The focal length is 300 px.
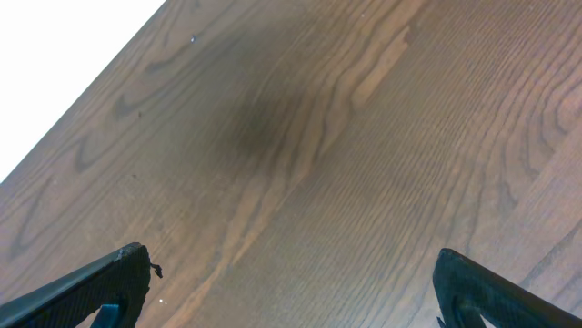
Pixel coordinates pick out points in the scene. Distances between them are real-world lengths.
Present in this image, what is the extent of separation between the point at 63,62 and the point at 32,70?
36mm

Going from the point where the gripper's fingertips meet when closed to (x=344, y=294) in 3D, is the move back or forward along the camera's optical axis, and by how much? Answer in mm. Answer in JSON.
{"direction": "forward", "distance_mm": 194}

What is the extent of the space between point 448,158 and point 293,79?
19.9 centimetres

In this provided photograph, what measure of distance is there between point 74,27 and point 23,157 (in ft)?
0.675

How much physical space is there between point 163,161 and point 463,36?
0.390m

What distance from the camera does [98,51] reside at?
0.420 m

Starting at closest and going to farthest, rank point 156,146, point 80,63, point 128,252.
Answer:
point 128,252 < point 156,146 < point 80,63

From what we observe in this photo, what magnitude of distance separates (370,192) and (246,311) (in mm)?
178

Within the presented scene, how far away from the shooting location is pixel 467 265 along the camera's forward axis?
7.8cm

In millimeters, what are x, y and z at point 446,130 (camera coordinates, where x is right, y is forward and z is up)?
(167, 311, 34)

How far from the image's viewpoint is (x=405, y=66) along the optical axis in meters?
0.341

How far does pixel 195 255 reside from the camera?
33.3 cm

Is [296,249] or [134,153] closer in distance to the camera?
[296,249]

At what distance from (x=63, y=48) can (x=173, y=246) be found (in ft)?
0.971

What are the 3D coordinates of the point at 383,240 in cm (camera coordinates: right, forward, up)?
(9.5, 29.5, -7.7)

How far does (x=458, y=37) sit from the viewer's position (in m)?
0.337

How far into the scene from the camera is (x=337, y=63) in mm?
361

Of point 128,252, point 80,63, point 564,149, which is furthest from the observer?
point 80,63

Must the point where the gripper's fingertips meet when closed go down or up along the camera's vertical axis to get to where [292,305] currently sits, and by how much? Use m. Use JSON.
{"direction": "down", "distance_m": 0.109}

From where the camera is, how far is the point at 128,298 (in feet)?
0.278

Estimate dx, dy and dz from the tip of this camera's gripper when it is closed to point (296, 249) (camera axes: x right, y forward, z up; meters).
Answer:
(0.009, 0.216, -0.056)

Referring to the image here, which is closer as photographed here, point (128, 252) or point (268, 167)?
point (128, 252)

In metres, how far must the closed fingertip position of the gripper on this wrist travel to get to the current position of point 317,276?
0.221

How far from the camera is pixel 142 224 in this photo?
35.8cm

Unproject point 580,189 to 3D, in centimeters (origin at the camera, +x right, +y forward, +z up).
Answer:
(27.0, 27.1, -2.5)

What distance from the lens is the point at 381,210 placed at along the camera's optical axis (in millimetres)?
303
